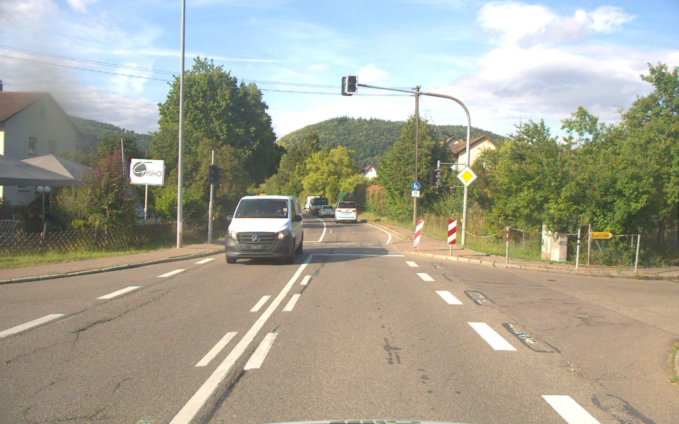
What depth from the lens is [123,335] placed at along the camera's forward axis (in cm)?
701

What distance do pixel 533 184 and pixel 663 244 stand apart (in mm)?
5071

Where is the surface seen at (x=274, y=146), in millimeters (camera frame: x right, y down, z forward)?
(-7977, -6788, 65002)

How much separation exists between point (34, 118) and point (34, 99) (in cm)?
142

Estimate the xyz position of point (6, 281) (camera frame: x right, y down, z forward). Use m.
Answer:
(-7.24, 1.50, 12.21)

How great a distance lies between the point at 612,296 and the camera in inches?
438

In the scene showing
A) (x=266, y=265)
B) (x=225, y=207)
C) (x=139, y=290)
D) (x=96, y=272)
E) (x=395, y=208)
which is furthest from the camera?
(x=395, y=208)

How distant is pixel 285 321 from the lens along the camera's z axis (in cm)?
776

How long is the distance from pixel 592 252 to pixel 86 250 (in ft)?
54.2

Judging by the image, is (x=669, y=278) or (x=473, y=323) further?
(x=669, y=278)

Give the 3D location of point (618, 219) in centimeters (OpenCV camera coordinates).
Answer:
(866, 33, 1810)

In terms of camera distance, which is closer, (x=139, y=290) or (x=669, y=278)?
(x=139, y=290)

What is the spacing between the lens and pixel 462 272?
1426 centimetres

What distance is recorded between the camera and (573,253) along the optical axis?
62.0 ft

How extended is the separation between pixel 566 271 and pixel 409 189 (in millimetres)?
28167

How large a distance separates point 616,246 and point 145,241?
1706 centimetres

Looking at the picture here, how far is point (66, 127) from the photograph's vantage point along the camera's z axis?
46.9 metres

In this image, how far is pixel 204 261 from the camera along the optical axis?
1661 cm

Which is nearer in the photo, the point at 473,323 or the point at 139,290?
the point at 473,323

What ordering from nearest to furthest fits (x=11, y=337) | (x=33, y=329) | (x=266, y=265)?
(x=11, y=337)
(x=33, y=329)
(x=266, y=265)

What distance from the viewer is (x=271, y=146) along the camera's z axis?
6545 centimetres

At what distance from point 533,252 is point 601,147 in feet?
14.3

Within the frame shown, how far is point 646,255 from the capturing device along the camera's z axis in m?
19.1
